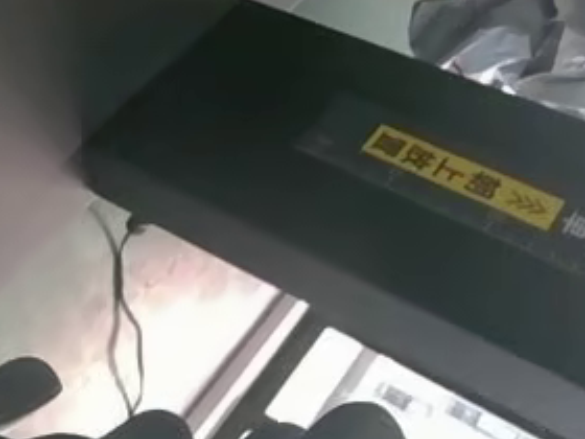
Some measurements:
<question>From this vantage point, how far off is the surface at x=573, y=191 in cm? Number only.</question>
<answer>43.5</answer>
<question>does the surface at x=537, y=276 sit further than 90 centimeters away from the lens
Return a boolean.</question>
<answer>false</answer>
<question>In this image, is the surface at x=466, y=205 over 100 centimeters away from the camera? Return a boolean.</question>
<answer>false</answer>
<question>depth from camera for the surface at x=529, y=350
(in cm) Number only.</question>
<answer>38.0</answer>
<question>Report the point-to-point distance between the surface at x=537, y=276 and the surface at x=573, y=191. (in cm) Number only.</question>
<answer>5.6</answer>
